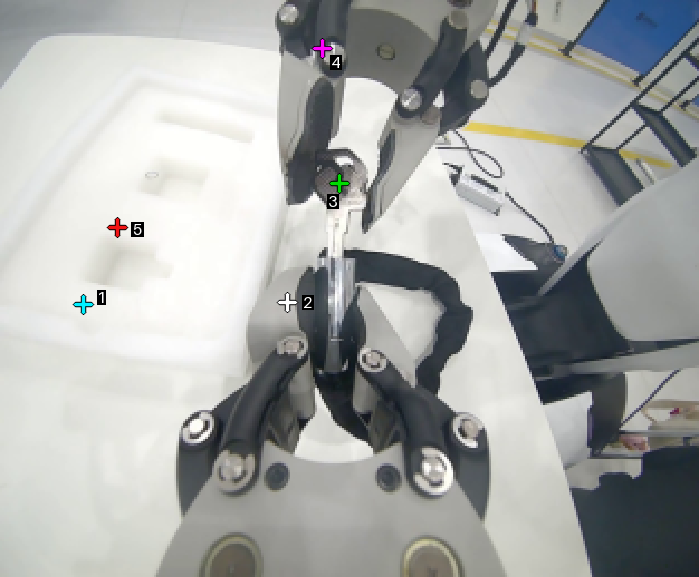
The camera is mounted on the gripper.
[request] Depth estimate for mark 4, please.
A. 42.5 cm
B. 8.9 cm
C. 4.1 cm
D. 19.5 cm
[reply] B
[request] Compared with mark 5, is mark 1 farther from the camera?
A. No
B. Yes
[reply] A
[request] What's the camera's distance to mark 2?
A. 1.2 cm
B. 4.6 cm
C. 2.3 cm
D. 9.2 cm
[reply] D
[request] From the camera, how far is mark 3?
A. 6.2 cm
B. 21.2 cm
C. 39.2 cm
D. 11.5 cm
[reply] D
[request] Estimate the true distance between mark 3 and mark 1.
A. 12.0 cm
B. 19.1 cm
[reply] B
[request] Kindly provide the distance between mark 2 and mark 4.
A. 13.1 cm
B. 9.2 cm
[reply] B
